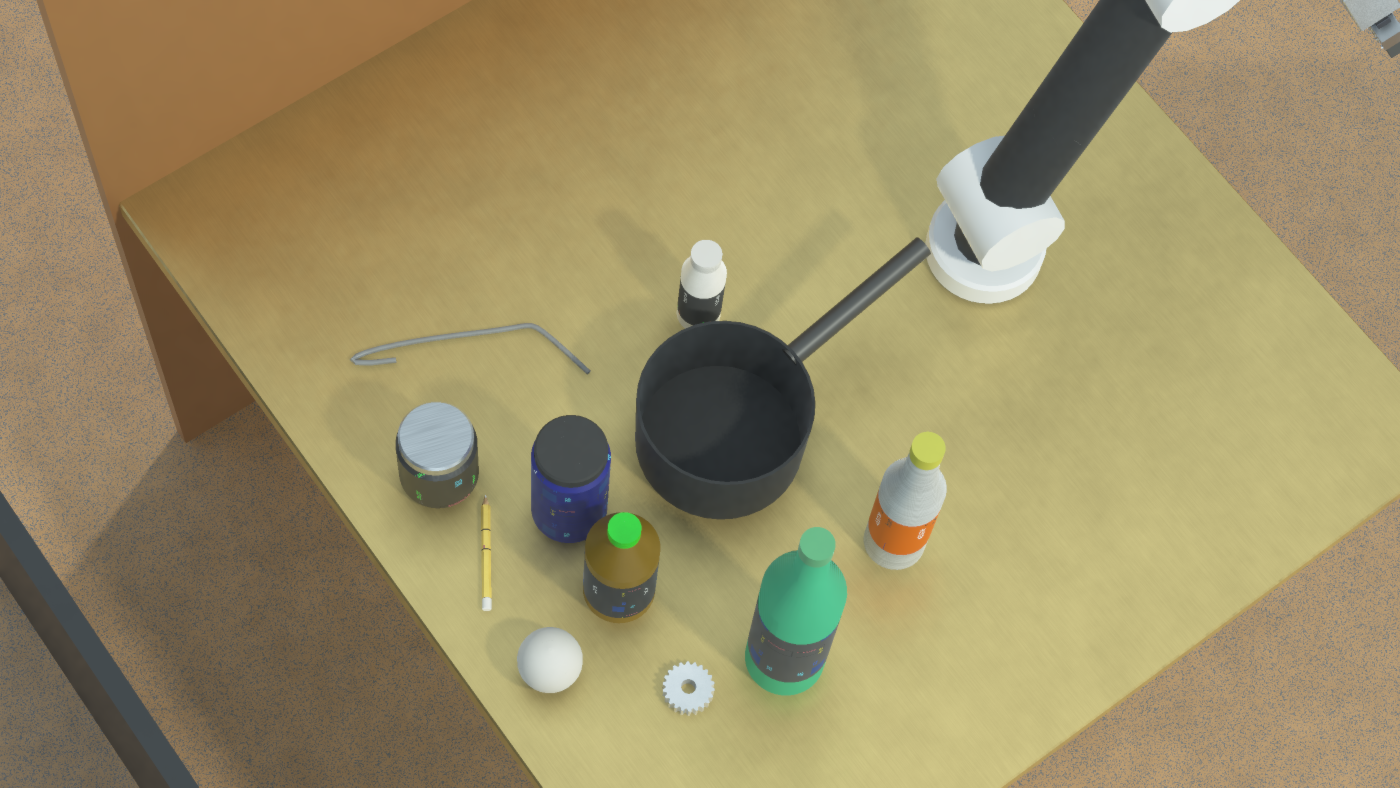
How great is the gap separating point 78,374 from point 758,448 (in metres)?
1.052

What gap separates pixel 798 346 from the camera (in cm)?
239.2

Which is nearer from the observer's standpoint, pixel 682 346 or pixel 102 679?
pixel 102 679

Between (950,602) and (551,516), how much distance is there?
392 millimetres

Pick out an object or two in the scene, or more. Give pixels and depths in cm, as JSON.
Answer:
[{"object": "jar", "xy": [437, 455], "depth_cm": 232.5}]

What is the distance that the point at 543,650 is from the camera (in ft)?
7.509

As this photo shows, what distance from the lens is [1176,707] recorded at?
3.002 meters

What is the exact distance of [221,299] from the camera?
248.1cm

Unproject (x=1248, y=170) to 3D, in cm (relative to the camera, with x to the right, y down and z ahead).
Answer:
(72.7, -29.6, 331.5)

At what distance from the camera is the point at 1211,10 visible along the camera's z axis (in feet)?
7.048

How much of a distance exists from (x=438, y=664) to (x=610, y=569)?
762mm

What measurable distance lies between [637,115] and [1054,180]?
0.467 meters

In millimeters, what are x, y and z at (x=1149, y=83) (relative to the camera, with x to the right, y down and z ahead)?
(604, -417, 3362)

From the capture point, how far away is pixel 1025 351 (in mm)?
2511

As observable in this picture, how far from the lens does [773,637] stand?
2.219 m

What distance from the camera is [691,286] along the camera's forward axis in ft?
7.923

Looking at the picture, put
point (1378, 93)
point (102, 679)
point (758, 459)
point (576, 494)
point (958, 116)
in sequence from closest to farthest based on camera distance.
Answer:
point (102, 679), point (576, 494), point (758, 459), point (958, 116), point (1378, 93)

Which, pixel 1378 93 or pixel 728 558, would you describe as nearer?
pixel 728 558
